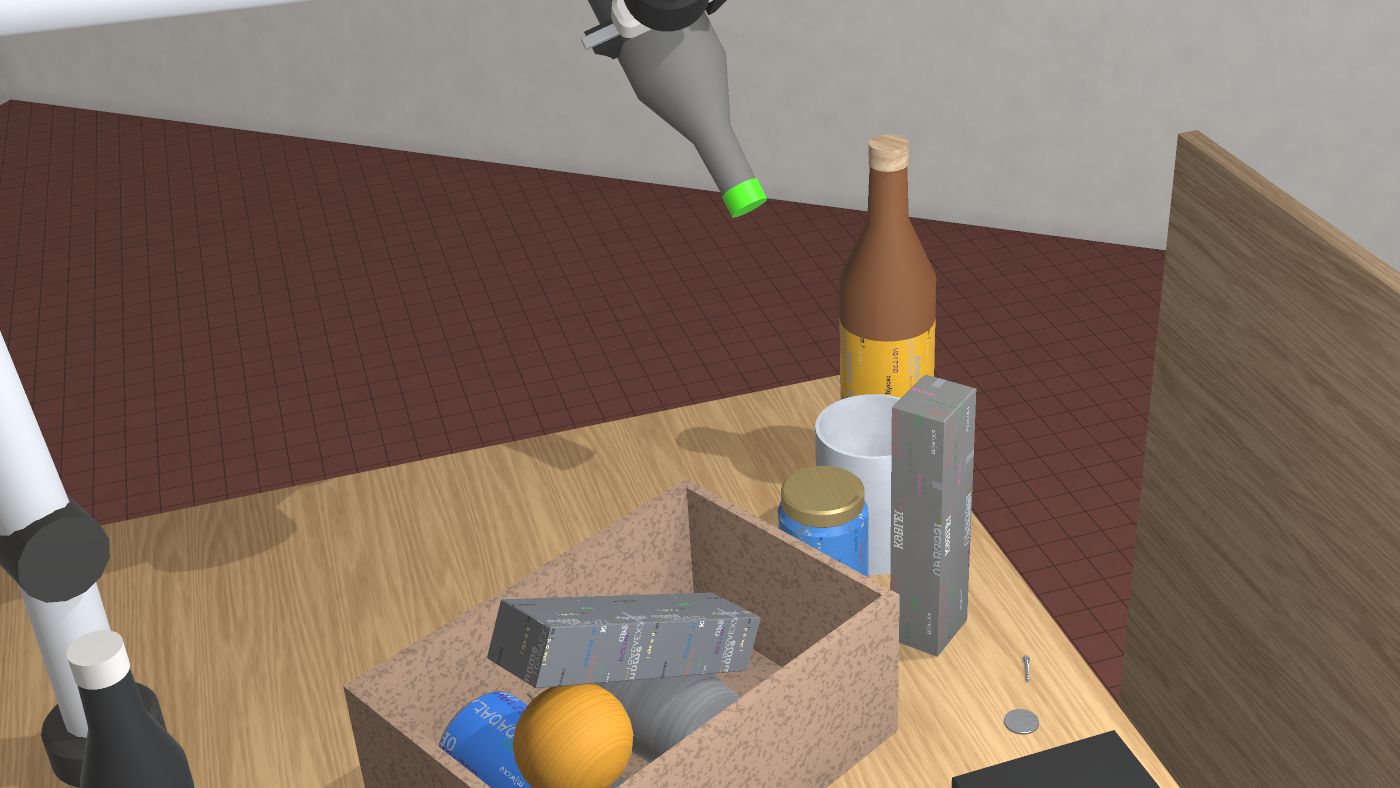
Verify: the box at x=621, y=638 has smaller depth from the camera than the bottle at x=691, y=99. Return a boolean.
True
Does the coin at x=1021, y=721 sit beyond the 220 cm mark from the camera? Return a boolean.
False
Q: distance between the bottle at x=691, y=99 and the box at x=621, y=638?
Roughly 44.8 cm.
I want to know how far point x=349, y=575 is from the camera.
Roughly 136.3 cm.
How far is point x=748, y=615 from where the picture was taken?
Roughly 111.9 cm.
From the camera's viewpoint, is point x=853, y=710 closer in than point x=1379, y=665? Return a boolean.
True
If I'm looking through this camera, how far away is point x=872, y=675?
Roughly 113.0 cm.
